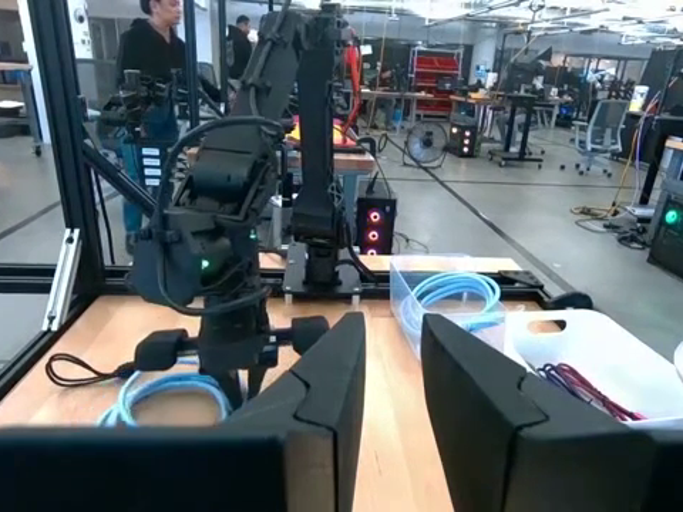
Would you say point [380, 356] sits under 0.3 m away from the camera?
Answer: Nope.
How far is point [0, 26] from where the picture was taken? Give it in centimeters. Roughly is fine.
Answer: Around 456 cm.
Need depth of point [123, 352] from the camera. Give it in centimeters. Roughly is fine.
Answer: Around 59 cm.
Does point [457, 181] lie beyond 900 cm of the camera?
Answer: Nope.
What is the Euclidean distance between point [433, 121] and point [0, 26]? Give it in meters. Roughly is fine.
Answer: Around 4.51 m.
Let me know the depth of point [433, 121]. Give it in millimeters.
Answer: Around 5318 mm.
